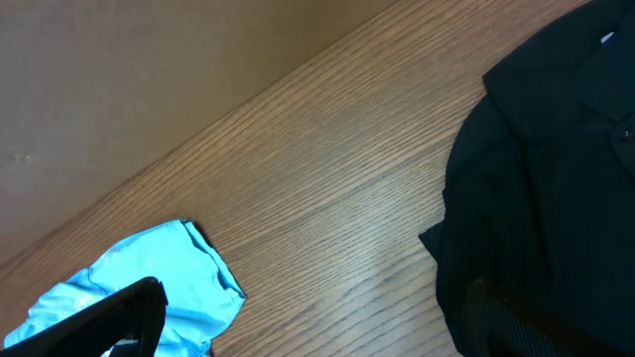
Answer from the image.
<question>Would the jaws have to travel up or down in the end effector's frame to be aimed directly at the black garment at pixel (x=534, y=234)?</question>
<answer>down</answer>
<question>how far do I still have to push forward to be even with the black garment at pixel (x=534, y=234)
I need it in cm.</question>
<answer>15.2 cm</answer>
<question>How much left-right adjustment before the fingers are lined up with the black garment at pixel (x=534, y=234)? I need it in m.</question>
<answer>0.182 m to the right</answer>
